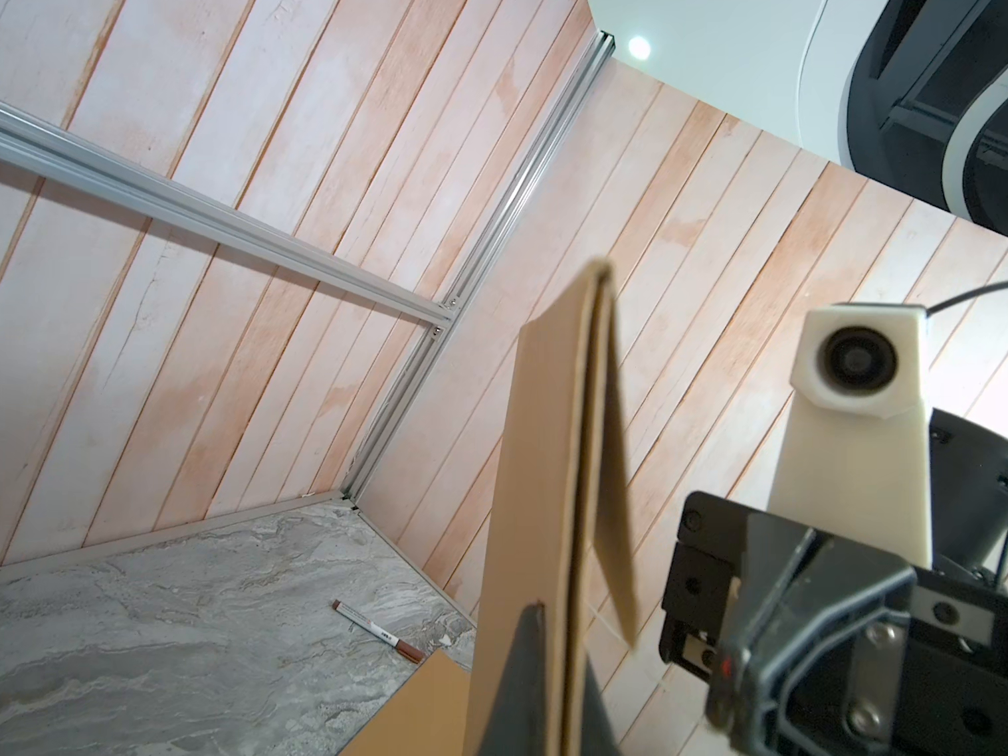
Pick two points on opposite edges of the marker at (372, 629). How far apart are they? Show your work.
True size ≈ 13.9 cm
Opposite edges: (332, 604), (422, 660)
Apparent size = sqrt((422 - 332)^2 + (660 - 604)^2) = 106 px
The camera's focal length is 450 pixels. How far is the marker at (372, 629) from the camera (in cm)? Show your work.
Depth = focal length * true size / apparent size = 450 * 13.9 / 106 = 59.0 cm
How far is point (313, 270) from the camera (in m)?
0.559
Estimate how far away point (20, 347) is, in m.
0.376
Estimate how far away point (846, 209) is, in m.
0.726
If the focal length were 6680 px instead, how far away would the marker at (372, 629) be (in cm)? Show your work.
Depth = focal length * true size / apparent size = 6680 * 13.9 / 106 = 876.0 cm
